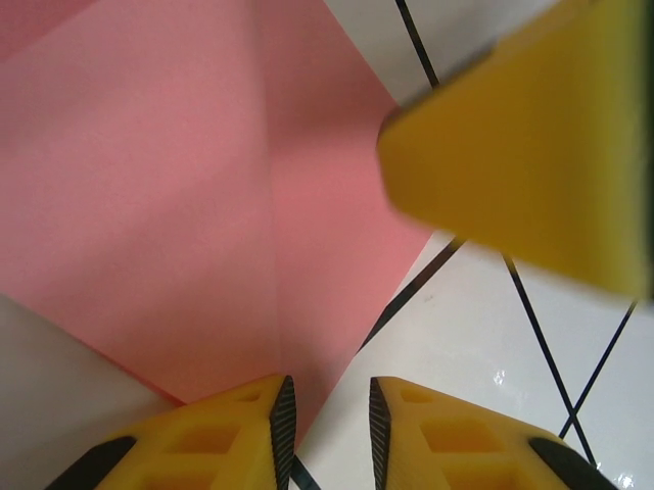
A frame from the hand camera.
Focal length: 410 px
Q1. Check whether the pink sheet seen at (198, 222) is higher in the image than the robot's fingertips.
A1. yes

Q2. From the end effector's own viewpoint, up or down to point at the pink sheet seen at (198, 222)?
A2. up

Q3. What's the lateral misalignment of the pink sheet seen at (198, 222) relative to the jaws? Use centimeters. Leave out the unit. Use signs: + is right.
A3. -2.8

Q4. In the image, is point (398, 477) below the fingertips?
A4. yes

